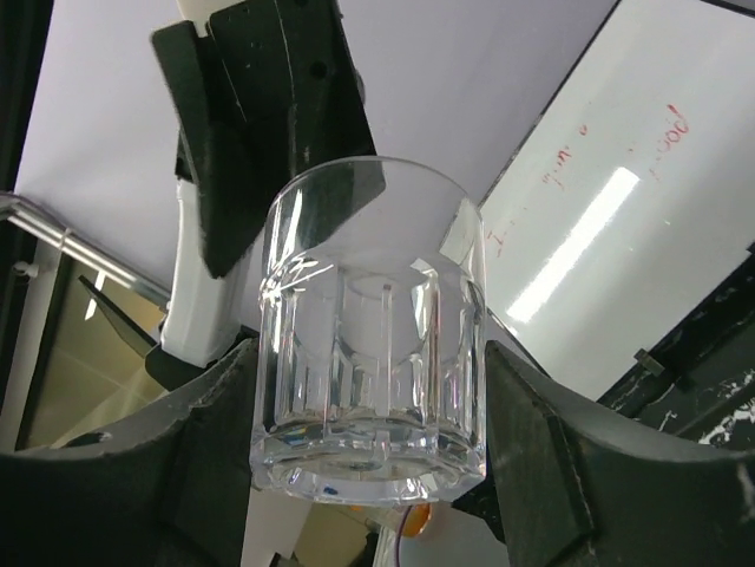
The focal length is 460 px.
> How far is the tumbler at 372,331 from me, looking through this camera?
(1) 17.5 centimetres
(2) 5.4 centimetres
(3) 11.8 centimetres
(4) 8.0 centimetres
(3) 11.8 centimetres
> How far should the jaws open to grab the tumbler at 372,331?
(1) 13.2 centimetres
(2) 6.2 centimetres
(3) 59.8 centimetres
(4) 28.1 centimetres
(2) 6.2 centimetres
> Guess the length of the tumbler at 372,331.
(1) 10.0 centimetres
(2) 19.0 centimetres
(1) 10.0 centimetres
